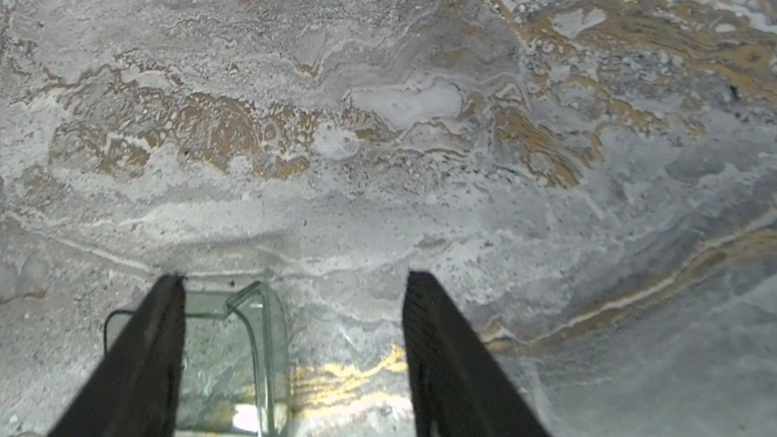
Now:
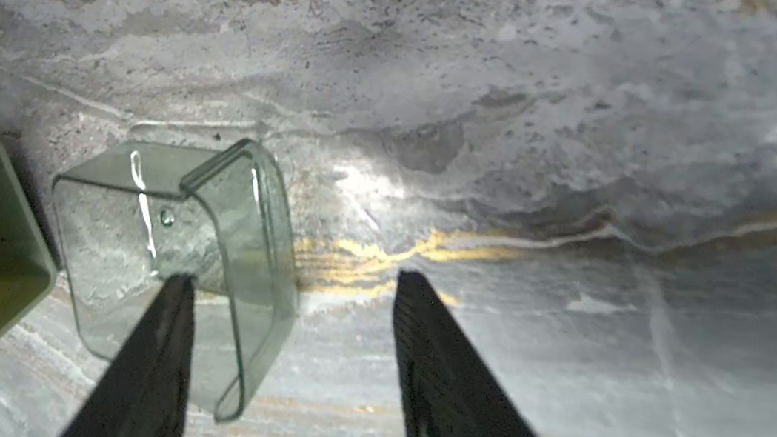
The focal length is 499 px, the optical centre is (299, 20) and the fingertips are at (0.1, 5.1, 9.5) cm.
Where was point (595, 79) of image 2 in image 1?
[483, 227]
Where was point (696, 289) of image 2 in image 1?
[556, 369]
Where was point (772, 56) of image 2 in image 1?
[567, 211]
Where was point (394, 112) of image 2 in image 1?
[364, 256]
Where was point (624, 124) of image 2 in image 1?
[501, 255]
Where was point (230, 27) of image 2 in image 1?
[250, 196]
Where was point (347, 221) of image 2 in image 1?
[331, 346]
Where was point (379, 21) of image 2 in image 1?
[354, 191]
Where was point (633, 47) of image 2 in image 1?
[500, 206]
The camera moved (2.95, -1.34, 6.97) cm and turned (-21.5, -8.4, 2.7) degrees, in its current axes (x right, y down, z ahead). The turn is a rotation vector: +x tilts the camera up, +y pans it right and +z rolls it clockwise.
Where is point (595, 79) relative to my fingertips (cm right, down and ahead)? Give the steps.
Match in image 1: (483, 227)
Lens distortion: small, but non-square pixels can throw off triangulation
Estimated depth ≈ 9.8 cm
Right of the camera = (x − centre x) × depth ÷ focal length = (595 − 299) × 9.8 ÷ 499 = 5.8 cm
Down from the camera = (y − centre y) × depth ÷ focal length = (79 − 20) × 9.8 ÷ 499 = 1.2 cm
Offset = (right, down, depth) − fingertips = (5.8, 1.2, 9.8) − (0.1, 5.1, 9.5) = (5.7, -3.9, 0.3) cm
Would closing now pinch that exact spot? no
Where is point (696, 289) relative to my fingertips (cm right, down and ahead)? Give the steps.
Match in image 1: (556, 369)
Lens distortion: small, but non-square pixels can throw off triangulation
Estimated depth ≈ 9.7 cm
Right of the camera ≈ 7.7 cm
Down from the camera ≈ 4.9 cm
Offset = (right, down, depth) − fingertips = (7.7, 4.9, 9.7) − (0.1, 5.1, 9.5) = (7.6, -0.2, 0.2) cm
Would closing now pinch that exact spot? no
